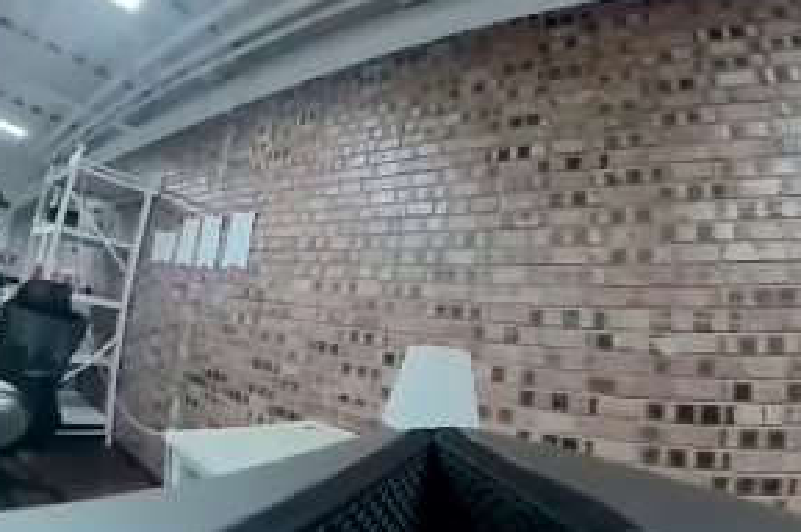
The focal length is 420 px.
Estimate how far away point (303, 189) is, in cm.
190.3
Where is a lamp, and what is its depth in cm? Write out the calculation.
Pixel: (433, 389)
Edges: (392, 387), (475, 387)
Span in the image = 475 - 392 = 83 px
True span ≈ 17.8 cm
Distance = focal length × true span / span in the image = 420 × 17.8 / 83 = 90.1 cm
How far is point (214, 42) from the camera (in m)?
2.109
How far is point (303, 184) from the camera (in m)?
1.917
